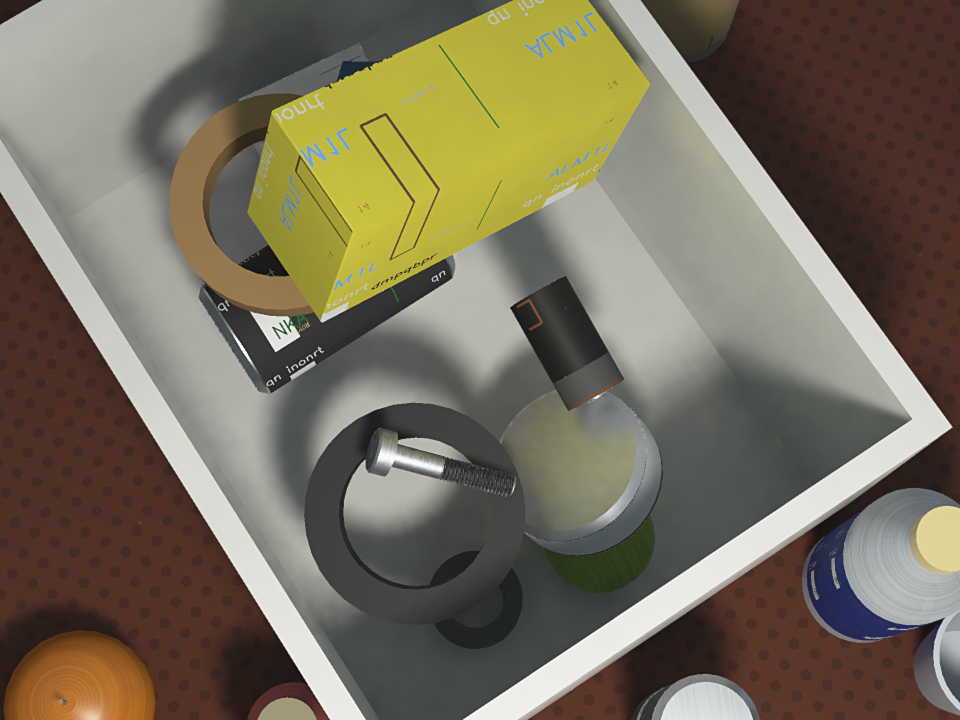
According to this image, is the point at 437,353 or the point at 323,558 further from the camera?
the point at 437,353

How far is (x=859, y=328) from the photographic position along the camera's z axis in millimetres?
801

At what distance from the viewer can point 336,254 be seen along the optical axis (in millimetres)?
779

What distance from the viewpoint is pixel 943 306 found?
1.03m

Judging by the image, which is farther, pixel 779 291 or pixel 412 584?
pixel 412 584

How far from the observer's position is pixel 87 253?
1033 mm

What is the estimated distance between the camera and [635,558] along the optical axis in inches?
37.04

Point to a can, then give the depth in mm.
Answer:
(583, 472), 905 mm

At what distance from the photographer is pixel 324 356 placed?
918 millimetres

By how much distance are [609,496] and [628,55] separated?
0.728 ft

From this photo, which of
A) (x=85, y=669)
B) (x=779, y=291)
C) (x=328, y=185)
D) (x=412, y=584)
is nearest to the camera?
(x=328, y=185)

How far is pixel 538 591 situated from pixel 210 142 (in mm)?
310

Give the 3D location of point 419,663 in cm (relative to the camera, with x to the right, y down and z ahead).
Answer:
(-3.3, 16.8, 98.0)

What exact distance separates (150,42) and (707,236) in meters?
0.30

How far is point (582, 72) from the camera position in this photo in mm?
813

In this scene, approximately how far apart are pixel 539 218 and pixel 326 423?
0.17 m

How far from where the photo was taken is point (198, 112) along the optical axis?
1017 mm

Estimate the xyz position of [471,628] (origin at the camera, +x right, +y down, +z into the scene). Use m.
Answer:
(-0.005, 0.146, 0.965)
